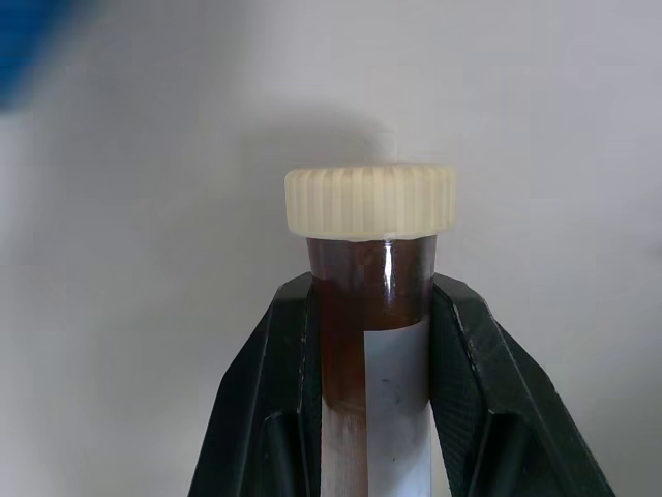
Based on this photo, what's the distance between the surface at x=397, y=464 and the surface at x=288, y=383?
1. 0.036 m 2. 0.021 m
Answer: 1.
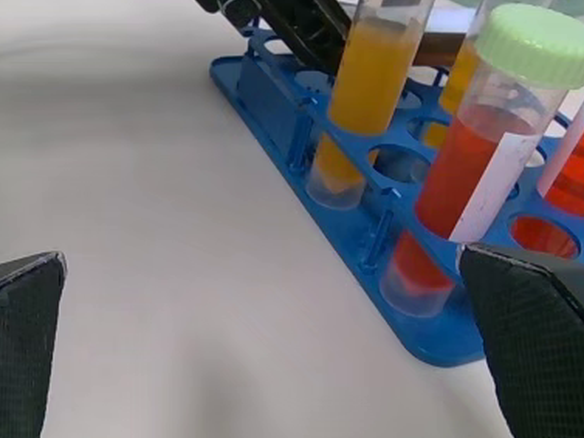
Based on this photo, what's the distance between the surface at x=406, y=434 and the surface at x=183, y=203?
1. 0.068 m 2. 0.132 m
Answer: 2.
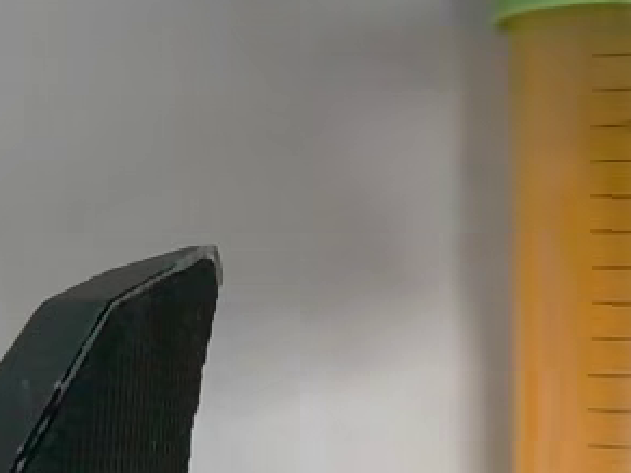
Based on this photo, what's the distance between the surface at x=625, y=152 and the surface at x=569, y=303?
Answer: 0.022 m
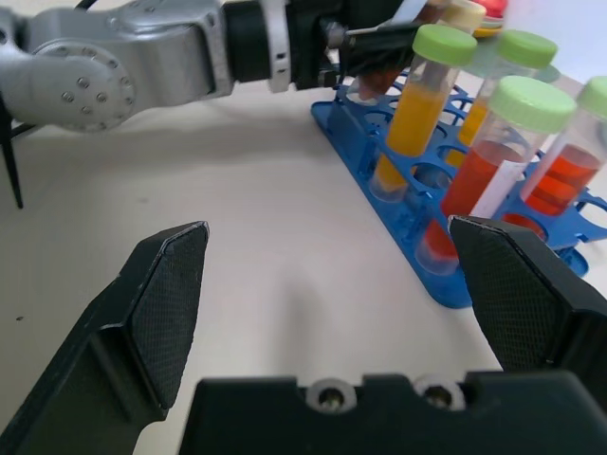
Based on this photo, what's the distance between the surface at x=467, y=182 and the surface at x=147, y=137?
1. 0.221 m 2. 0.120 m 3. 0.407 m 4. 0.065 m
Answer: 1.
